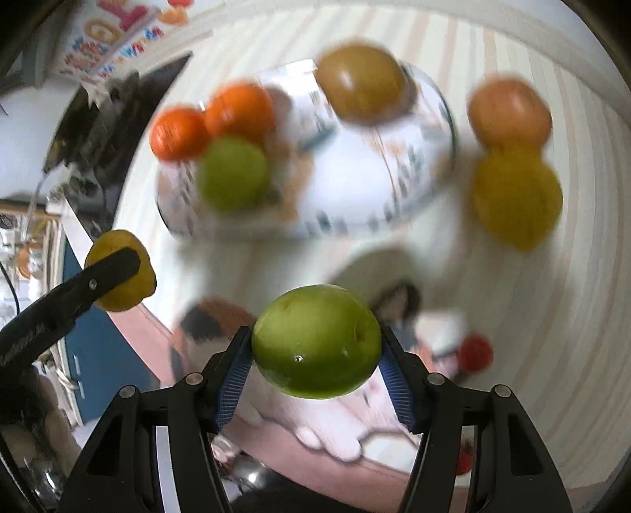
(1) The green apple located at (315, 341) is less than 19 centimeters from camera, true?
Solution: Yes.
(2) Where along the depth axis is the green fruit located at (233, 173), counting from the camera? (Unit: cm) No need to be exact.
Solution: Somewhere near 15 centimeters.
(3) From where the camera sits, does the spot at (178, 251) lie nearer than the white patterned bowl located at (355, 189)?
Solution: No.
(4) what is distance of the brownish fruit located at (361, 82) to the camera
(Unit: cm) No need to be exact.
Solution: Looks like 11 centimeters.
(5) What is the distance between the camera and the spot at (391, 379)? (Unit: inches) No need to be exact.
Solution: It's roughly 3 inches from the lens.
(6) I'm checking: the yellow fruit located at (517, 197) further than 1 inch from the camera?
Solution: Yes.
